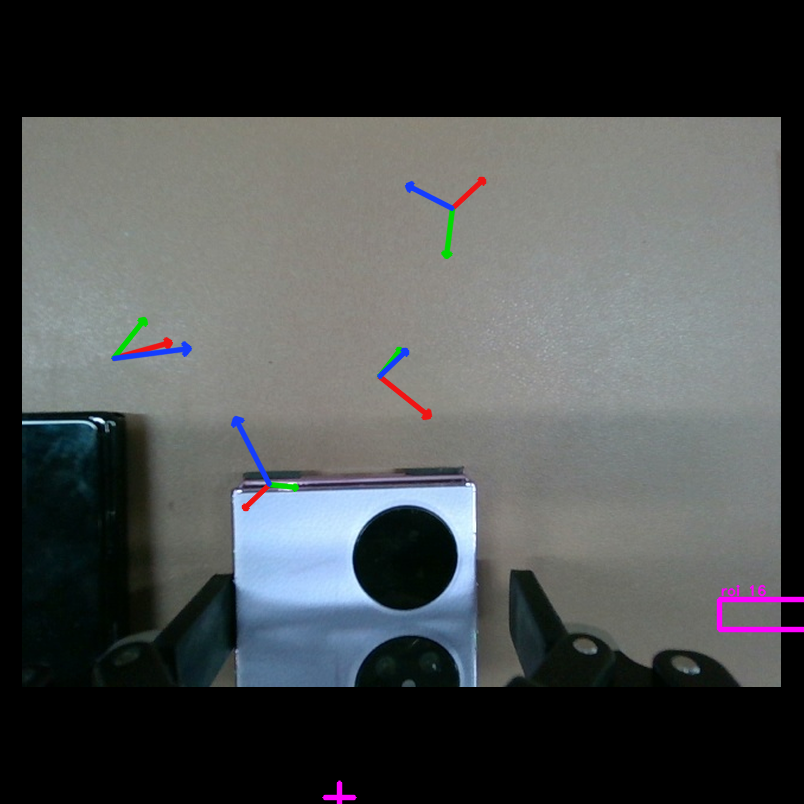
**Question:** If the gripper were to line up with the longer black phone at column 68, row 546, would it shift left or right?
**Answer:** From what I can see, left.

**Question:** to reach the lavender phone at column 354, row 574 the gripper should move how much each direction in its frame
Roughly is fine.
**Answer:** About 0 cm left, 2 cm up and 3 cm back.

